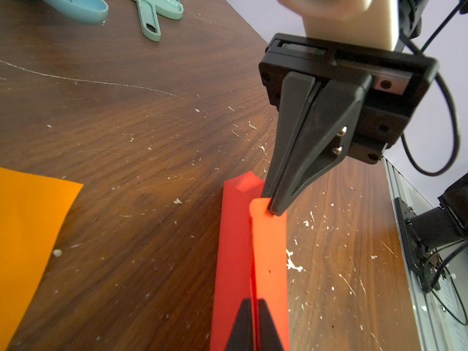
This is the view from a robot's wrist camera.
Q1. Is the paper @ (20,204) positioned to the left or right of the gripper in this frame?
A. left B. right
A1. A. left

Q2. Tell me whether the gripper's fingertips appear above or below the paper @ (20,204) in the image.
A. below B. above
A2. A. below

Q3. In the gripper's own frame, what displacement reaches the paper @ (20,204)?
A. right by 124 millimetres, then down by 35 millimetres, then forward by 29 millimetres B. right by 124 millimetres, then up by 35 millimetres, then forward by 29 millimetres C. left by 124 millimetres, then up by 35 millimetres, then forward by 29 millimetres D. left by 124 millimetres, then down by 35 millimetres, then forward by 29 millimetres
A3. C. left by 124 millimetres, then up by 35 millimetres, then forward by 29 millimetres

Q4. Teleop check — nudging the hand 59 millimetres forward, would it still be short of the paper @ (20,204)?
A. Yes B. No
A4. B. No

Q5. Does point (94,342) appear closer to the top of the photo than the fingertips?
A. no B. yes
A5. A. no

